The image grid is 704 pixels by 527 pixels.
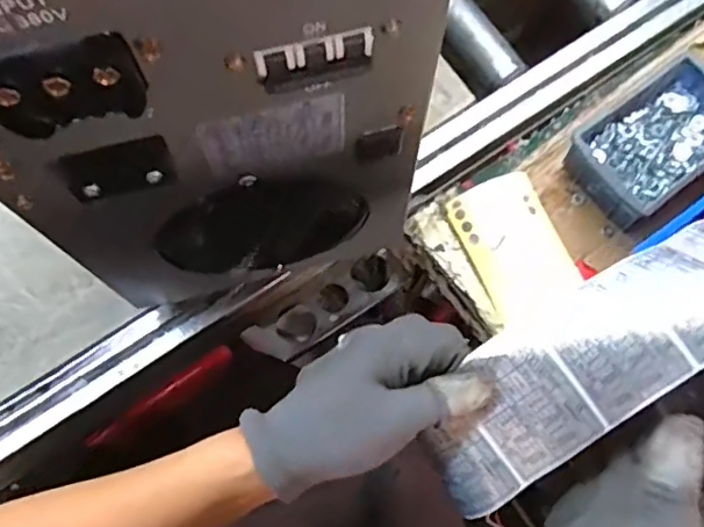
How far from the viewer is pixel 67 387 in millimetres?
566

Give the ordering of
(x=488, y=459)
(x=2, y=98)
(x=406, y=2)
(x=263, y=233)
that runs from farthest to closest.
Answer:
(x=263, y=233) → (x=488, y=459) → (x=406, y=2) → (x=2, y=98)

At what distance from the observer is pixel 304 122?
13.61 inches

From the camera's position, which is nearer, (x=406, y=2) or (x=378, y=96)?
(x=406, y=2)

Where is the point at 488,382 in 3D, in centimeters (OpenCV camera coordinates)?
(7.1, 6.3, 32.7)

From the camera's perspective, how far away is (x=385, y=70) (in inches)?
12.48

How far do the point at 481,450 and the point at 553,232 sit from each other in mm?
280

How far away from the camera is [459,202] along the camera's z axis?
1.933ft

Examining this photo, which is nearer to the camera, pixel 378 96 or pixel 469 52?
pixel 378 96

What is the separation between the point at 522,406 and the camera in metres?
0.331

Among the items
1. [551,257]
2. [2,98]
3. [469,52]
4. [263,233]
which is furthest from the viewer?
[469,52]

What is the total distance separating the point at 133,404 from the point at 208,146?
0.332 metres

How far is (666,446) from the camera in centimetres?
28.9

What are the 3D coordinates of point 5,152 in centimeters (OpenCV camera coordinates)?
(-15.6, -4.8, 30.4)

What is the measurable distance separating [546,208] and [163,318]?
1.179ft

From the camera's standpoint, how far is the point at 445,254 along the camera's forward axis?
0.576 metres

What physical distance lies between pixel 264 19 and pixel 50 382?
42.6 centimetres

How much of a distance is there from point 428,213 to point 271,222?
0.194 meters

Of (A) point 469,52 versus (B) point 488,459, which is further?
(A) point 469,52

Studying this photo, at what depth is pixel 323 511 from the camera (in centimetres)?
46.7

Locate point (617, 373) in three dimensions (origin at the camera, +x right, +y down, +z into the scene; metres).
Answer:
(0.138, 0.058, 0.325)

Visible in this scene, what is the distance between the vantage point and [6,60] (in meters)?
0.252

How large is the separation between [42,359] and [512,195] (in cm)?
44.4
